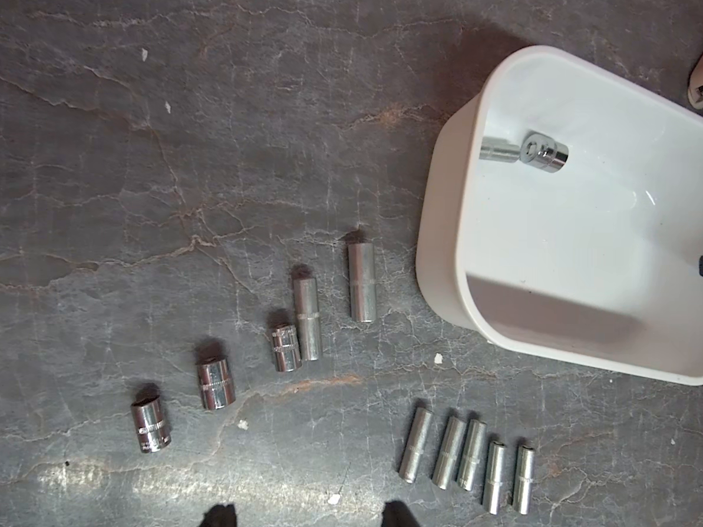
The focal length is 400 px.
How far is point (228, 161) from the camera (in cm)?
24.0
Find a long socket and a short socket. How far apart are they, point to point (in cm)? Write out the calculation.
Long socket: at (423, 416), depth ~ 27.3 cm
Short socket: at (152, 426), depth ~ 21.7 cm
Gap in the image plane ~ 16.5 cm
Depth gap = 27.3 - 21.7 = 5.6 cm
Straight-line distance = sqrt(gap in the image plane**2 + depth gap**2) = sqrt(16.5**2 + 5.6**2) = 17.4 cm
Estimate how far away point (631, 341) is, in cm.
32.5
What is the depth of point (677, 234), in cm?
31.5
